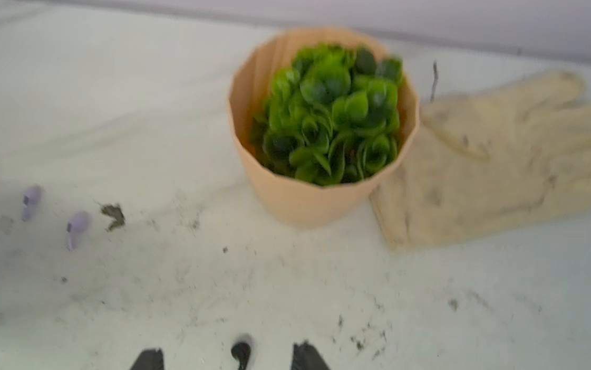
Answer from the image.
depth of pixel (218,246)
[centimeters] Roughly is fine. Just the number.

34

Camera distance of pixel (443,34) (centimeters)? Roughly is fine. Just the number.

46

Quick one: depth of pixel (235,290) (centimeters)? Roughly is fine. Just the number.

33

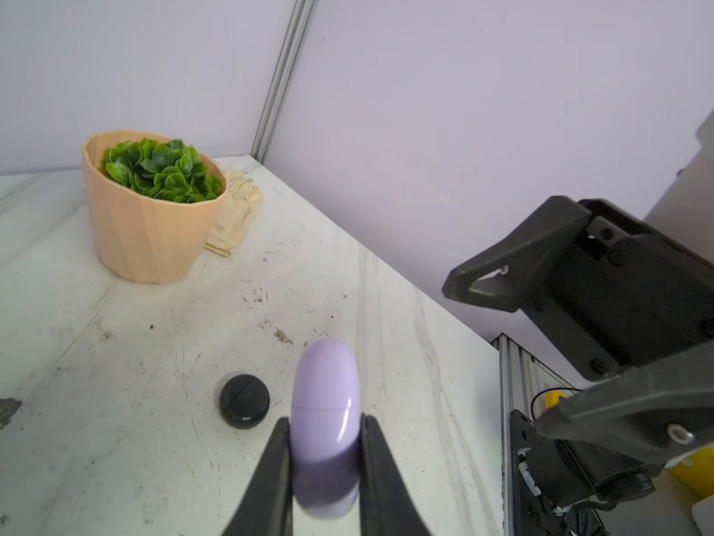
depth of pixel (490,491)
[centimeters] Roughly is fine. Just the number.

39

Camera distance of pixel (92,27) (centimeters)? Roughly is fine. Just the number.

35

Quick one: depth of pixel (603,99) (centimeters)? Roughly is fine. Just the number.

52

